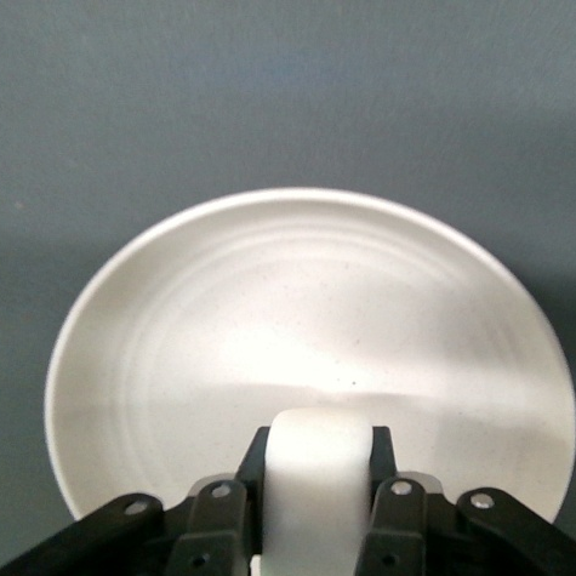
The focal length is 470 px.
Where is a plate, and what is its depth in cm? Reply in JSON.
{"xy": [266, 302], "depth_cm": 18.6}
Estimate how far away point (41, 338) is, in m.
0.194
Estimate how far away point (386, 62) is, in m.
0.161
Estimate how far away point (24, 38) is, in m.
0.160
